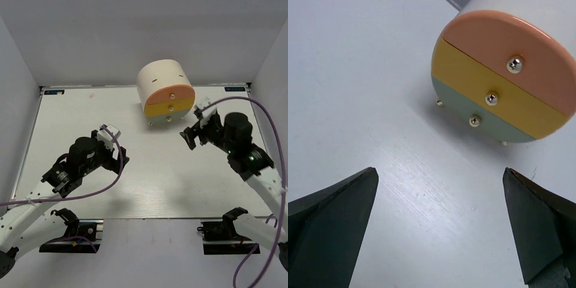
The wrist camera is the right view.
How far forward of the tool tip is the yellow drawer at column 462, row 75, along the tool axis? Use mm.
Roughly 236 mm.
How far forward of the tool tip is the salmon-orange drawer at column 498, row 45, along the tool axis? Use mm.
Roughly 210 mm.
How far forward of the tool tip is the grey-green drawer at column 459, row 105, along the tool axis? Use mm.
Roughly 247 mm.
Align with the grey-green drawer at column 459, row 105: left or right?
I'm going with right.
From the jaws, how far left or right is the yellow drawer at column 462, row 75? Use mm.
Roughly 24 mm right.
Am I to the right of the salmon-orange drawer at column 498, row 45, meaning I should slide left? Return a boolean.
false
